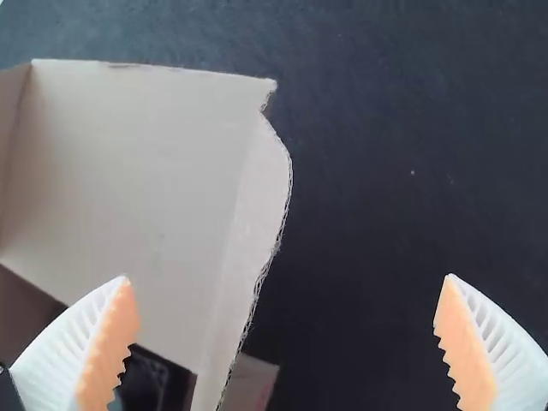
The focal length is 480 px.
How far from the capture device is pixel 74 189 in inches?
8.64

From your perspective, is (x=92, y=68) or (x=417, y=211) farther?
(x=417, y=211)

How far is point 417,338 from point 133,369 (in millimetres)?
176

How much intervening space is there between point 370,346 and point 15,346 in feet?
0.793

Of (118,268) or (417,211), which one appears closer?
(118,268)

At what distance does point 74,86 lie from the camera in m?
0.221

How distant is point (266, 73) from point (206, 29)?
0.077m

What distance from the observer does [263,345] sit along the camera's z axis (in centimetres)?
28.5

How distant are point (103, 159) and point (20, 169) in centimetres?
7.0

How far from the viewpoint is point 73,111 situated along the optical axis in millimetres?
220

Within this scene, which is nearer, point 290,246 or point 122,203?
point 122,203

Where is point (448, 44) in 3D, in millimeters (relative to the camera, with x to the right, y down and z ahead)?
(122, -124, 302)

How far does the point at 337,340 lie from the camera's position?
0.901ft

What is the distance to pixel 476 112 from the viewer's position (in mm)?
285

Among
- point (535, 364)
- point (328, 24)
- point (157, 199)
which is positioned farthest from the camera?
point (328, 24)

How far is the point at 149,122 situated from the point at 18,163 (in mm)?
101

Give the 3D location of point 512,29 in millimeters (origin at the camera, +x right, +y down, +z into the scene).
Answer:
(177, -143, 292)

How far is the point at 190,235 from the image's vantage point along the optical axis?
19.5cm

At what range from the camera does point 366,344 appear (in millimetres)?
269

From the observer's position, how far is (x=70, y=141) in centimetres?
22.1

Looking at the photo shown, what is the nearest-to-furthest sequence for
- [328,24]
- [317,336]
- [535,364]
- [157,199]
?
[535,364] → [157,199] → [317,336] → [328,24]

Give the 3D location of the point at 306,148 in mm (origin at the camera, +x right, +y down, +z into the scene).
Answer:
(17, -44, 311)

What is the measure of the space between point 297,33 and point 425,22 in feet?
0.325
